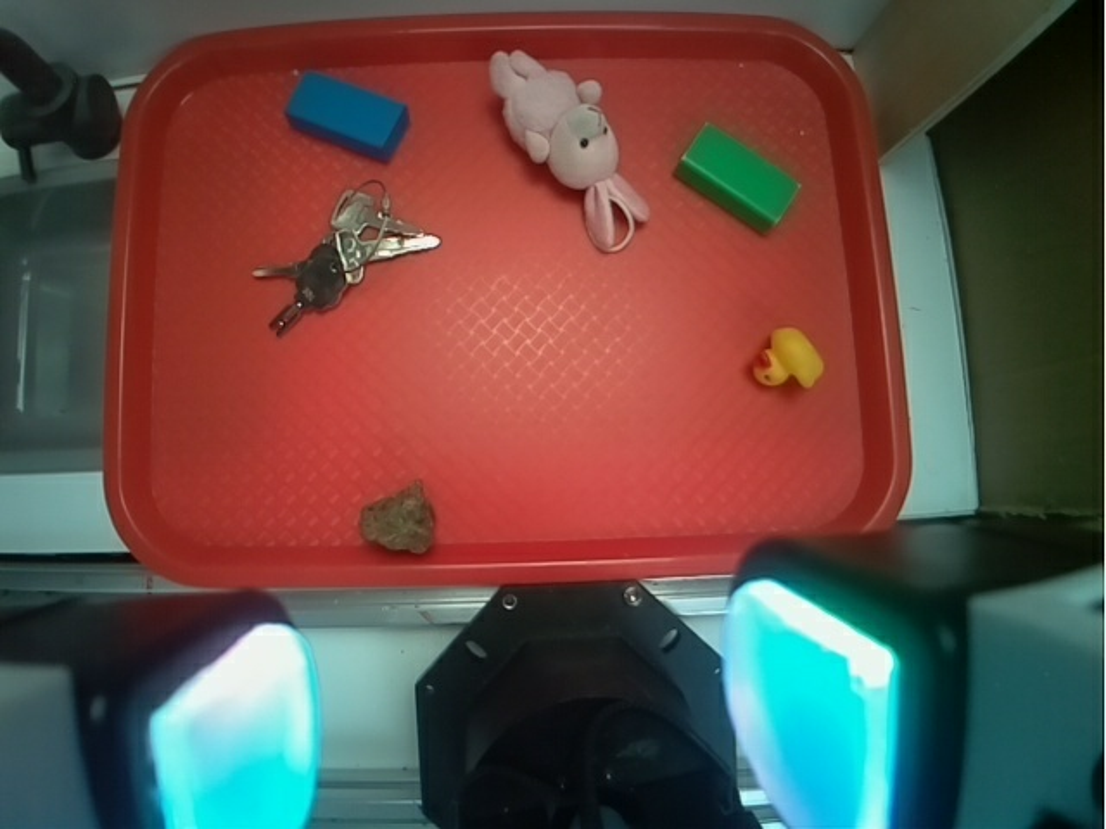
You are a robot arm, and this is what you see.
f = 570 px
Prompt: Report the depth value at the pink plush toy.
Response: 28.9 cm

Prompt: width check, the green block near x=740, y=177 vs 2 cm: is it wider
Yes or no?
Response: yes

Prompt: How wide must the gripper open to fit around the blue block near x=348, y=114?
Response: 3.4 cm

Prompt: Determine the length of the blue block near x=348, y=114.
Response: 6.7 cm

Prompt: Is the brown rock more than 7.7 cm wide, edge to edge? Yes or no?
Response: no

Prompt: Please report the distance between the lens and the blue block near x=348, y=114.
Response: 30.3 cm

